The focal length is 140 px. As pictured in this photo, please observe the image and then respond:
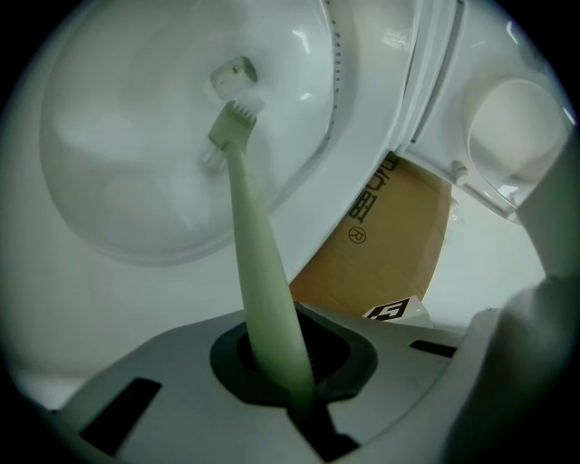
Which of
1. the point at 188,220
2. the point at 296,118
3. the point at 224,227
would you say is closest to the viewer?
the point at 188,220

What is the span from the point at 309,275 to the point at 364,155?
0.24m

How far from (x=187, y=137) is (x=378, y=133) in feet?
1.03

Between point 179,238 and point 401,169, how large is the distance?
49.9 centimetres

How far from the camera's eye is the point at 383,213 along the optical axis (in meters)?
0.26

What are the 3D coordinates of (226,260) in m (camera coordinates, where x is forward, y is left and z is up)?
(0.151, 0.076, -0.032)

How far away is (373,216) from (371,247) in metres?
0.07

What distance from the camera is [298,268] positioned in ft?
0.62

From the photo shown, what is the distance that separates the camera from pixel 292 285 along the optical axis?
250mm

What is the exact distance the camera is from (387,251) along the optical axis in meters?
0.24

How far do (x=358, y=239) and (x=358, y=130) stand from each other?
8.22 inches

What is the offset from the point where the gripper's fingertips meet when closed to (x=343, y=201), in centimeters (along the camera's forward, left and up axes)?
(9.2, -7.3, 10.3)

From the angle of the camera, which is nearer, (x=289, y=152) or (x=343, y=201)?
(x=343, y=201)

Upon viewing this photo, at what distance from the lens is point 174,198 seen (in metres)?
0.14

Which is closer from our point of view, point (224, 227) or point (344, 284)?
point (224, 227)

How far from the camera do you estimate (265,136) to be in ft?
0.74

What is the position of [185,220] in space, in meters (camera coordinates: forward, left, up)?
(0.156, 0.141, 0.017)

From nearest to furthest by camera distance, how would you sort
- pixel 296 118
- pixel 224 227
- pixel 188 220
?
pixel 188 220 < pixel 224 227 < pixel 296 118

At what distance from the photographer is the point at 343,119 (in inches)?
8.25

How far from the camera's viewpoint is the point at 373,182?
0.28 meters

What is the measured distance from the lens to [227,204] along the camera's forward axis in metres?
0.20

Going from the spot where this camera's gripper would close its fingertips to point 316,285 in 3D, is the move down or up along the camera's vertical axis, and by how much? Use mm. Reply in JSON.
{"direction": "down", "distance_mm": 44}

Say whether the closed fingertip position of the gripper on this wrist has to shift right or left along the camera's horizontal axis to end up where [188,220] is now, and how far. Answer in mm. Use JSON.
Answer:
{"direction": "left", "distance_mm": 147}

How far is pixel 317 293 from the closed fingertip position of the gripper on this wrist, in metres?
0.15

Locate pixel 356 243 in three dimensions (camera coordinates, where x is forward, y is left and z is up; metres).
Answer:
(0.251, -0.128, -0.020)

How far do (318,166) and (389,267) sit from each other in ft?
0.77
